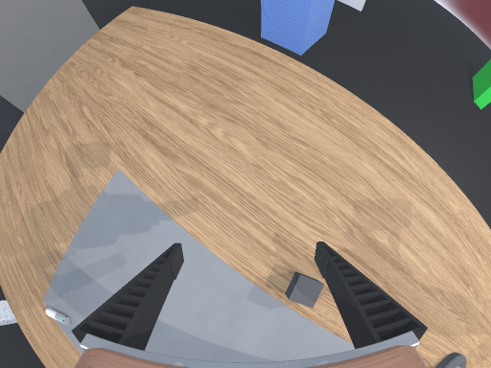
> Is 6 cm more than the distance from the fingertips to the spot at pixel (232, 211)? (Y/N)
N.
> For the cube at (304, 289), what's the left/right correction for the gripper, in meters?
right: 0.055
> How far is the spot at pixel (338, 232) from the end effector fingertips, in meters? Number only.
0.154
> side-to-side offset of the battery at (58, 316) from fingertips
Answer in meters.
left: 0.285
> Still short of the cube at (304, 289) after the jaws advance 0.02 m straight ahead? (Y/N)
Y.
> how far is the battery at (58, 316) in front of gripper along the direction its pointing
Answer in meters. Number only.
0.032
